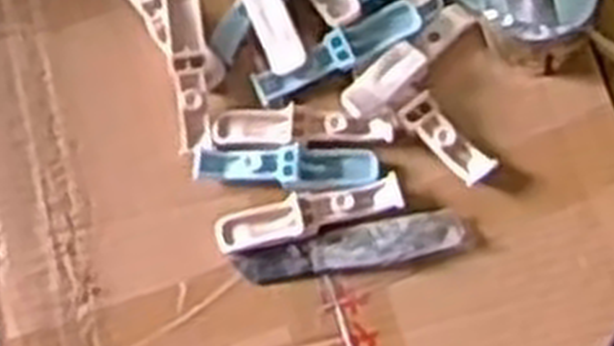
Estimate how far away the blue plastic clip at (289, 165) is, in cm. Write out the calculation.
Opposite edges: (192, 167), (385, 167)
Real size across the line of sight ≈ 10.3 cm
Size in the image = 385 - 192 = 193 px
Focal length ≈ 1310 px
Distance from the camera = focal length * real size / size in the image = 1310 * 10.3 / 193 = 69.9 cm
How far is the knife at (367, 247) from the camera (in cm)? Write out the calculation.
Opposite edges: (242, 276), (467, 225)
Real size across the line of sight ≈ 12.1 cm
Size in the image = sqrt((467 - 242)^2 + (276 - 225)^2) = 231 px
Distance from the camera = focal length * real size / size in the image = 1310 * 12.1 / 231 = 68.6 cm
